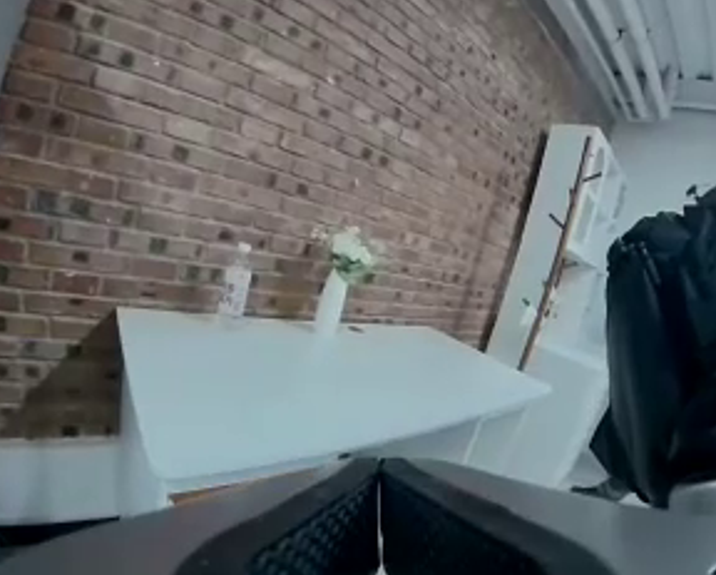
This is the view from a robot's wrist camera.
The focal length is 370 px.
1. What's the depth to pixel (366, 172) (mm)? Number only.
1193
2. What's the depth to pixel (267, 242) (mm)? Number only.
1045
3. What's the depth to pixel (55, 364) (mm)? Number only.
767
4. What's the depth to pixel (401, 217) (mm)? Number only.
1353
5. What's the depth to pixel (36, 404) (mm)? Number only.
752
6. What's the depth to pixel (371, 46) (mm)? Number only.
1048
